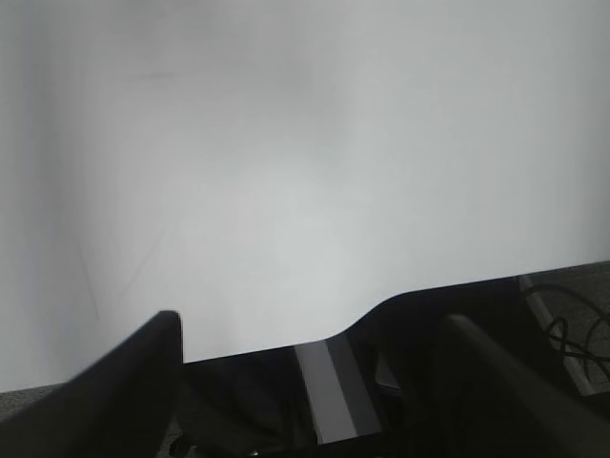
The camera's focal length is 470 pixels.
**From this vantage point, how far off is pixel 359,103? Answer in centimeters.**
27 centimeters.

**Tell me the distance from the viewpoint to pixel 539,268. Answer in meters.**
Roughly 0.31 meters.

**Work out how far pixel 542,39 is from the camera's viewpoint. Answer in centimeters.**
The depth is 27 centimeters.

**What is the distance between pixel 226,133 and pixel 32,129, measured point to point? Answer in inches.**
I'd say 4 inches.

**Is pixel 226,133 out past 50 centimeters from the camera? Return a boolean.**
False

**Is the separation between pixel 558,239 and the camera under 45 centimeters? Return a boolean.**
True

